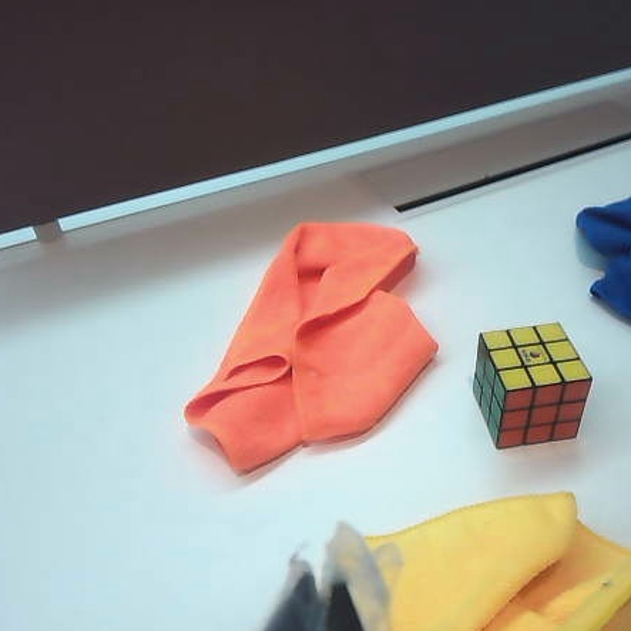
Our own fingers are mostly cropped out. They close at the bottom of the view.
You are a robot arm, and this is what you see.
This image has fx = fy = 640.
Give me the depth of the orange cloth at pixel [328, 348]. -> 49.4 cm
